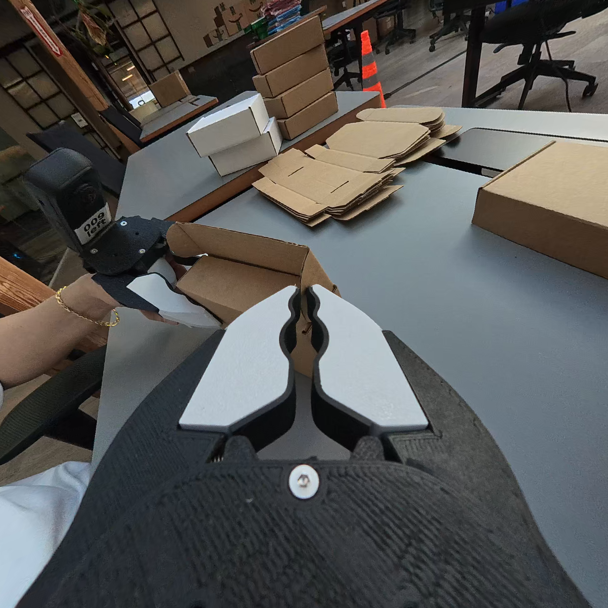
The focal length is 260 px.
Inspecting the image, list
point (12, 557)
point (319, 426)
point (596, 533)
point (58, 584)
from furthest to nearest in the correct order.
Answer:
point (12, 557) > point (596, 533) > point (319, 426) > point (58, 584)

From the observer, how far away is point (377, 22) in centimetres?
436.2

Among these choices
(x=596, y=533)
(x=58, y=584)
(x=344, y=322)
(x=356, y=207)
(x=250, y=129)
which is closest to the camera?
(x=58, y=584)

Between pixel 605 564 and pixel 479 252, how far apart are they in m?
0.24

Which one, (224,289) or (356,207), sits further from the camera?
(356,207)

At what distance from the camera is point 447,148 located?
0.42 metres

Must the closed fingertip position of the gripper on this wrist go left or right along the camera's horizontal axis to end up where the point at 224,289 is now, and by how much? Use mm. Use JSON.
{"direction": "left", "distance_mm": 65}

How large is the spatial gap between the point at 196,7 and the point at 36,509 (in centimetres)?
785.3

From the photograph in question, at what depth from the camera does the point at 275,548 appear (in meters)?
0.04

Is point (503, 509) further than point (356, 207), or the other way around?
point (356, 207)

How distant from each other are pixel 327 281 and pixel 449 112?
56.4 cm

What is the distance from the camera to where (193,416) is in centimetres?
6.6

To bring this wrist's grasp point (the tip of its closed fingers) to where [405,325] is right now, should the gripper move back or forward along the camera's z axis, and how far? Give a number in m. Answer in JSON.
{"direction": "forward", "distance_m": 0.102}

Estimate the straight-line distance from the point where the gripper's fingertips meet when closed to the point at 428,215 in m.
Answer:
0.27

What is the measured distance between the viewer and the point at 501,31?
1.56 m

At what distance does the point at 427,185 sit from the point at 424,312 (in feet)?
0.77

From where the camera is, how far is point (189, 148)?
97.4 centimetres

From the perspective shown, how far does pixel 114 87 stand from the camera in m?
4.56

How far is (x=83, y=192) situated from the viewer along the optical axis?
0.20 meters

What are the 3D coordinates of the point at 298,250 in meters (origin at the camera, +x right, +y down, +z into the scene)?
(-0.003, -0.031, 0.150)

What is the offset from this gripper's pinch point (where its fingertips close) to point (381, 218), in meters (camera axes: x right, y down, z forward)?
(0.110, -0.114, 0.219)

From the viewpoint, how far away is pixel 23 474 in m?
1.25

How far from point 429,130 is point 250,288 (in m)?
0.45

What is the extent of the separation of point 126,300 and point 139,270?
0.03 metres

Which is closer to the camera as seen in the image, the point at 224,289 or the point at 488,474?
the point at 488,474

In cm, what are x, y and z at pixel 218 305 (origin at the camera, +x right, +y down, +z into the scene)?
(-7.0, 0.1, 20.7)

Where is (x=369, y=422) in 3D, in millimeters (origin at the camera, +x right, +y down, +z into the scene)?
(17, 30, 65)
